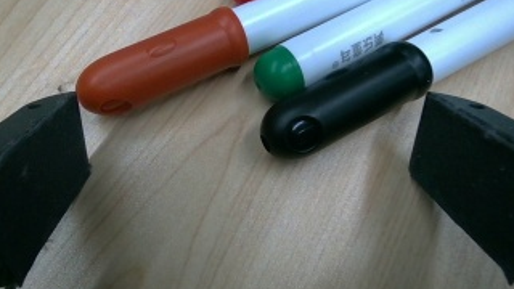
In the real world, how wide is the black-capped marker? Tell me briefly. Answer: 1.5cm wide.
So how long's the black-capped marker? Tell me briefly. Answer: It's 4.8cm long.
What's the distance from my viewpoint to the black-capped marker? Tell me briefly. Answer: 8.6cm.
